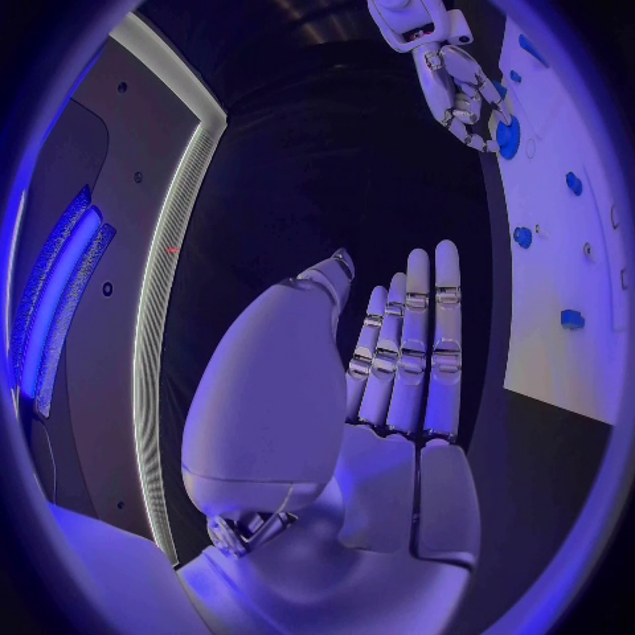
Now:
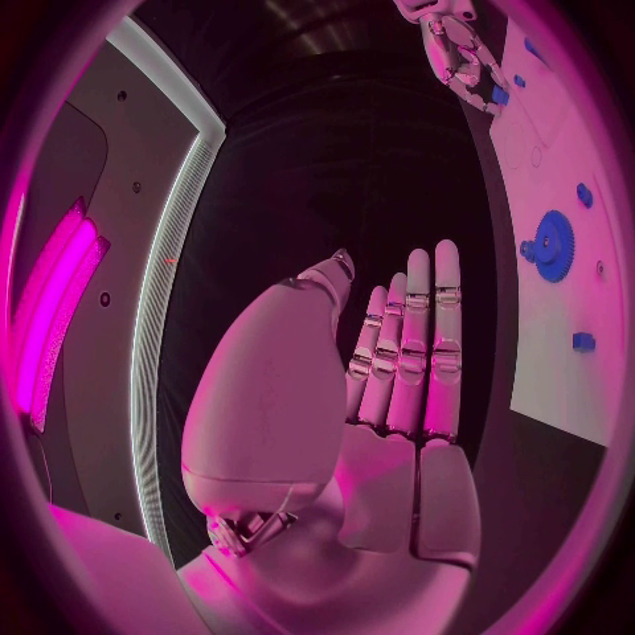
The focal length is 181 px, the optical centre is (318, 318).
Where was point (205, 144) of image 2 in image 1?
[206, 133]
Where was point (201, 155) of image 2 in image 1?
[203, 144]
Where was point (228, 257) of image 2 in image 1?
[230, 245]
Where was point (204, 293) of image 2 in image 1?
[206, 280]
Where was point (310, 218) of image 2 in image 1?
[311, 207]
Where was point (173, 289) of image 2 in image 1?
[176, 277]
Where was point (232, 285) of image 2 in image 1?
[234, 272]
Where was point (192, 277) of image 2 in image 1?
[194, 265]
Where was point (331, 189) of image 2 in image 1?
[332, 179]
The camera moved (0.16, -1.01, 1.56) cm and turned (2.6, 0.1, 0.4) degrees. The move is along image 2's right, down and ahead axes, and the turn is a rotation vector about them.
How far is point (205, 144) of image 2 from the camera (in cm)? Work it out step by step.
Same point in image 1: (206, 133)
Lens distortion: too large to triangulate
Depth ≈ 102.3 cm
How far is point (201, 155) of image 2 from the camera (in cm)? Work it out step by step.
Same point in image 1: (203, 144)
Lens distortion: too large to triangulate
Depth ≈ 101.2 cm
